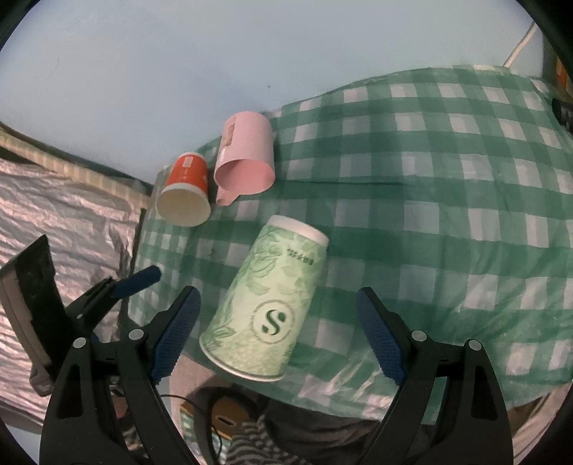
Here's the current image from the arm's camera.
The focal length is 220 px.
Between the tablecloth at pixel (430, 214) and the point at (224, 189), the nearer to the camera turns out to be the tablecloth at pixel (430, 214).
Depth comparison of the orange cup at pixel (184, 189) and the mug at pixel (247, 157): the farther is the orange cup.
The range from the camera to the point at (339, 125) is 250 mm.
The camera sees the point at (167, 162) at a depth of 514 mm.
